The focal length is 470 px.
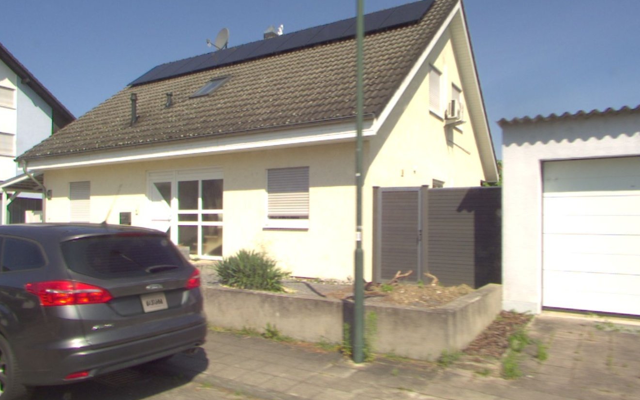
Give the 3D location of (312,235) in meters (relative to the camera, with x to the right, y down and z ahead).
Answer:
(-0.16, 0.73, 9.91)

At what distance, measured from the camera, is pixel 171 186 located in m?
13.4

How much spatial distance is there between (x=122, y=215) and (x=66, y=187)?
121 inches

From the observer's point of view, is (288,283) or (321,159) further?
(321,159)

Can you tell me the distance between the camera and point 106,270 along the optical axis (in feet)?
12.9

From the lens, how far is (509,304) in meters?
7.38

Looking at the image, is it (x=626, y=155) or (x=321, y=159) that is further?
(x=321, y=159)

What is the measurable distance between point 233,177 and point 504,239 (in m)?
6.20

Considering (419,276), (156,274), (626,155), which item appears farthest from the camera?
(419,276)

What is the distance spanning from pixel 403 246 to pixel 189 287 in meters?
5.34

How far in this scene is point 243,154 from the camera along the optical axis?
432 inches

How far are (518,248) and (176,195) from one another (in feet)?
27.5

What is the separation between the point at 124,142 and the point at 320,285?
6.80m

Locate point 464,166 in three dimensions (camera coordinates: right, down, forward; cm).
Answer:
(457, -101, 1522)

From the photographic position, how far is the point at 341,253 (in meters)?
9.53

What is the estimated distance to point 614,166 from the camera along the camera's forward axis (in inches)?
277

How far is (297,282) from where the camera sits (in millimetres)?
9268

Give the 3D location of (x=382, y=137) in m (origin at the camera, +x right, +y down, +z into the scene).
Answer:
(1.29, -1.23, 9.81)

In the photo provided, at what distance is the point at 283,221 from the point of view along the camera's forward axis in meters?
10.4

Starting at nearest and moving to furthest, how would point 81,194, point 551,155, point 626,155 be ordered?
1. point 626,155
2. point 551,155
3. point 81,194

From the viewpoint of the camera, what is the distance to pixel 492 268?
8.14 m

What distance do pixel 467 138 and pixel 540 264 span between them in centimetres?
894
